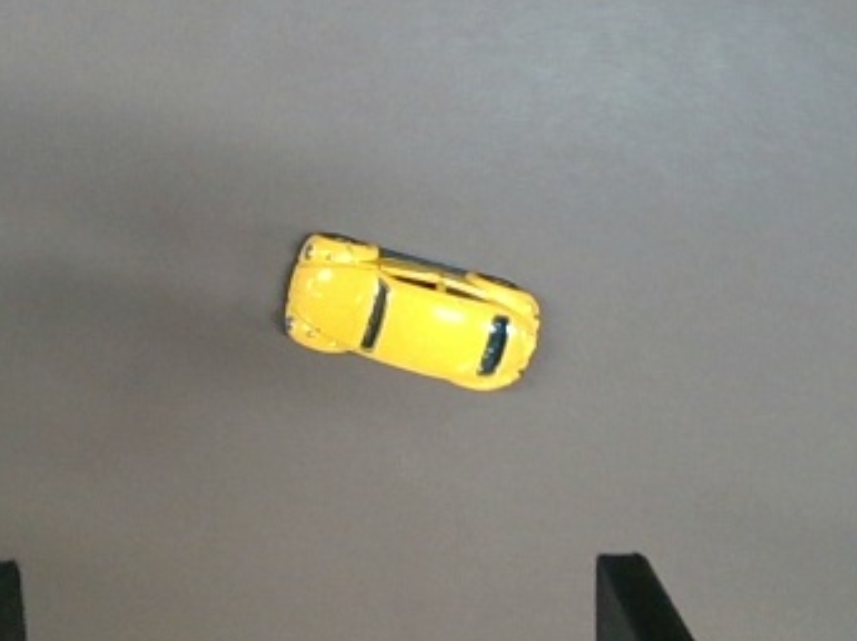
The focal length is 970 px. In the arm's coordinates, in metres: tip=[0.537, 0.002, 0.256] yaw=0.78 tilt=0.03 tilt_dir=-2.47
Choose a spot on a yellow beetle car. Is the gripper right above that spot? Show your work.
Yellow beetle car: pixel (402, 311)
Where the gripper would land: (359, 308)
Gap right in the picture ≈ 0.017 m
Gap up in the picture ≈ -0.001 m
Picture right, in the arm's axes = (cos(yaw), sin(yaw)) = (cos(0.78), sin(0.78)) = (0.711, 0.703)
Picture up, in the arm's axes = (-sin(yaw), cos(yaw)) = (-0.703, 0.711)
Move = gap right * picture right + gap up * picture up = 0.017 * (0.711, 0.703) + (-0.001) * (-0.703, 0.711) = (0.013, 0.011) m
Target = tip + move = (0.537, 0.002) + (0.013, 0.011) = (0.550, 0.013) m
Length of the move = sqrt(0.013^2 + 0.011^2) = 0.017 m
Lined up (within 0.02 m)? 0.017 < 0.02, so yes
